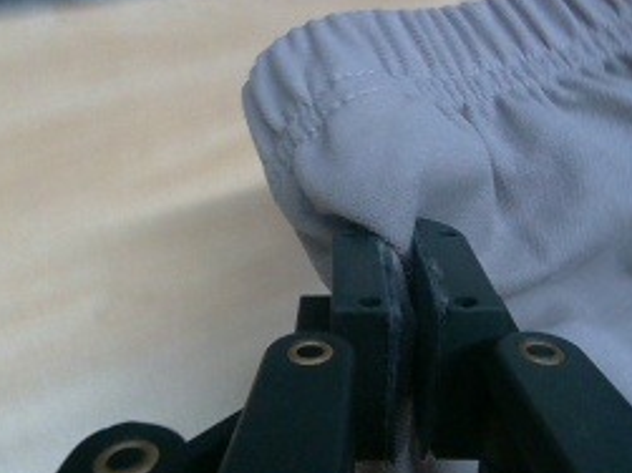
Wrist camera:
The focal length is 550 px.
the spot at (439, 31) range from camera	15 cm
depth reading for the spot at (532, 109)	13 cm
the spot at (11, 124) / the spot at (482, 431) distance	25 cm
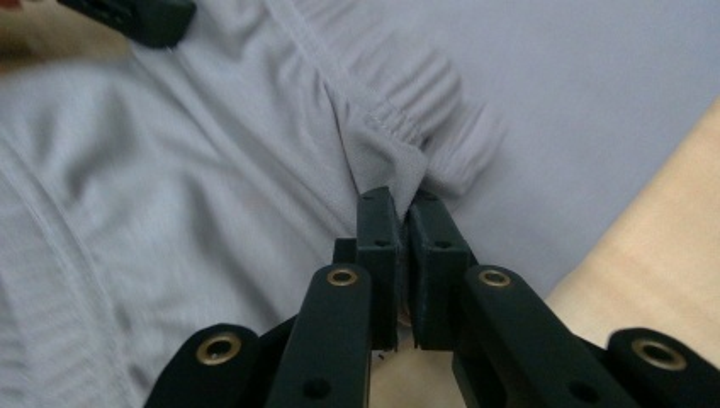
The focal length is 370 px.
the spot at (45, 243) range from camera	10 cm
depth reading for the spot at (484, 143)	13 cm
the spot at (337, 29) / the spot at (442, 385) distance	15 cm
